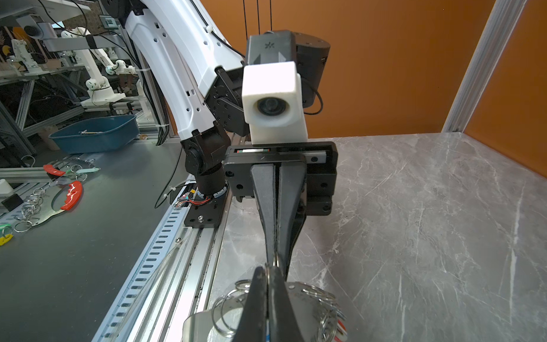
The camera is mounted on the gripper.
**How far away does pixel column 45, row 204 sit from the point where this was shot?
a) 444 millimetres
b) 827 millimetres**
a

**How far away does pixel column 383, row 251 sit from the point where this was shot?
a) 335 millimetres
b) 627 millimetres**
a

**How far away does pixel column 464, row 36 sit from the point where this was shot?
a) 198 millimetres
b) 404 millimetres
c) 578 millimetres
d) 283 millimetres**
c

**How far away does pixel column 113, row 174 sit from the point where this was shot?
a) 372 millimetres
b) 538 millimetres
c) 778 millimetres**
b

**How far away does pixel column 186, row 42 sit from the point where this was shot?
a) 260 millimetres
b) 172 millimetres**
a

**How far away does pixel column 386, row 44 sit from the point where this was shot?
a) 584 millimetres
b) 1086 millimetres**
a

